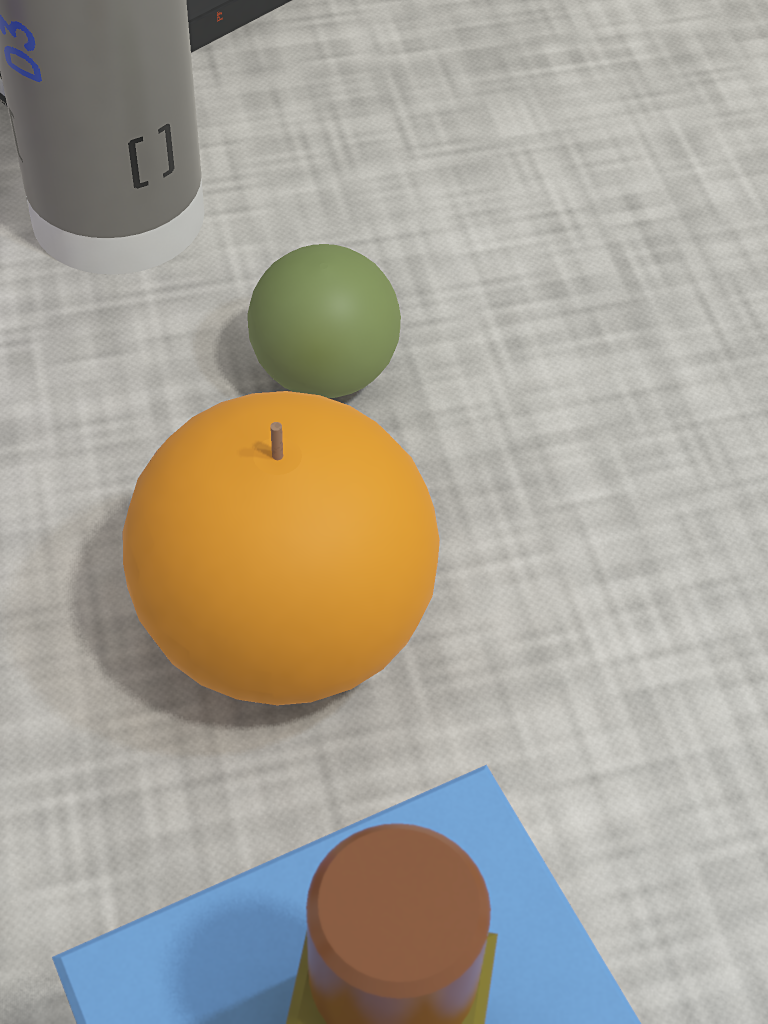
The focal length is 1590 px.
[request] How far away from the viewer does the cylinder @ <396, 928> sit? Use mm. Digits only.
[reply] 177
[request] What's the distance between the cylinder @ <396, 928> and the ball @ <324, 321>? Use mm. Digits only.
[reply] 264
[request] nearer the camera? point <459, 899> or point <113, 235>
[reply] point <459, 899>
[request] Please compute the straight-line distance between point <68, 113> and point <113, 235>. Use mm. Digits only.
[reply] 45
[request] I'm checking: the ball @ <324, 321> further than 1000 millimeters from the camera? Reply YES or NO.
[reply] NO
